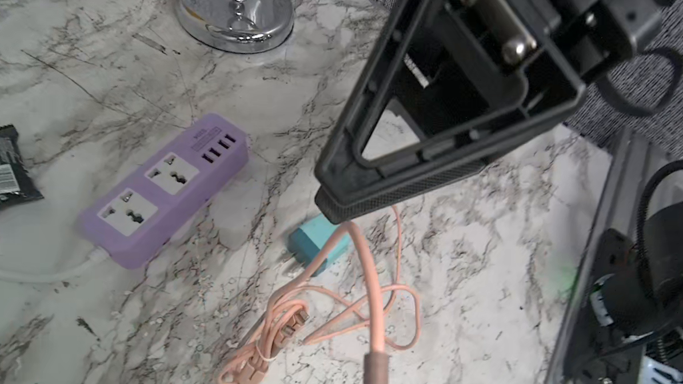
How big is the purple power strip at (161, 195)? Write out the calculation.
Real span ~ 15.7 cm
Edges: (102, 247), (239, 128)
Span in pixels = sqrt((239 - 102)**2 + (247 - 128)**2) = 181 px
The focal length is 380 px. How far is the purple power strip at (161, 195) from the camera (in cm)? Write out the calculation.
Distance from the camera = focal length * real span / span in pixels = 380 * 15.7 / 181 = 33.0 cm
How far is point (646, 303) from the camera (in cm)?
34.1
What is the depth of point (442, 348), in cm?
35.8
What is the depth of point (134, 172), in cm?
36.6
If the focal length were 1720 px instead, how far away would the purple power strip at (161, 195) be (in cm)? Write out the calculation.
Distance from the camera = focal length * real span / span in pixels = 1720 * 15.7 / 181 = 149.2 cm
